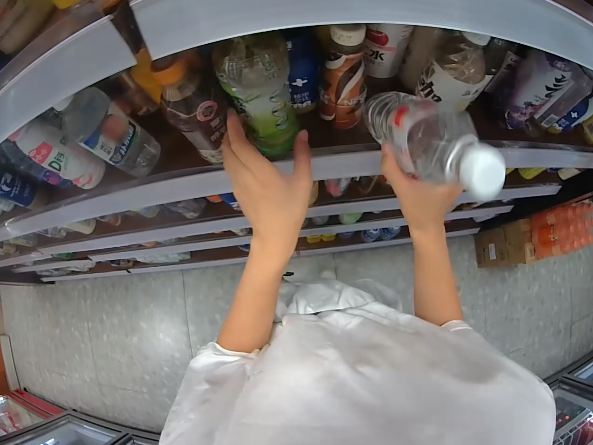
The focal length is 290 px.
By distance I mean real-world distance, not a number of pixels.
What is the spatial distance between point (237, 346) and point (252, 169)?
0.776 feet

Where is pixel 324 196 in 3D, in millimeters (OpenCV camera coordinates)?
(65, -61, 666)

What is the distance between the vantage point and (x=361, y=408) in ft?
0.64

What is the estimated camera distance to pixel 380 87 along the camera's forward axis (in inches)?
14.94

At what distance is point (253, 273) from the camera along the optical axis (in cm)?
32.3

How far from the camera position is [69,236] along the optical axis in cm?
73.6

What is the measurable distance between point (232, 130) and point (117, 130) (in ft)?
0.49

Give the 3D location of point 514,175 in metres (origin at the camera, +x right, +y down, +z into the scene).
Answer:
(0.672, -0.151, 0.686)

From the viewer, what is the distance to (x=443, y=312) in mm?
332

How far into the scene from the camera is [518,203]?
928 millimetres

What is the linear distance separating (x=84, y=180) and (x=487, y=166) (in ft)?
1.61

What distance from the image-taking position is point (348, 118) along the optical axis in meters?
0.34

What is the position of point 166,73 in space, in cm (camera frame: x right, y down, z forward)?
(-10.4, -12.0, 19.1)

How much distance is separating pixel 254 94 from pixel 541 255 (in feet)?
4.13

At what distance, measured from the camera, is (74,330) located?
155.6 cm

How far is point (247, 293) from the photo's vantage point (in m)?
0.34

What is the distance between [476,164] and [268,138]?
0.773 ft
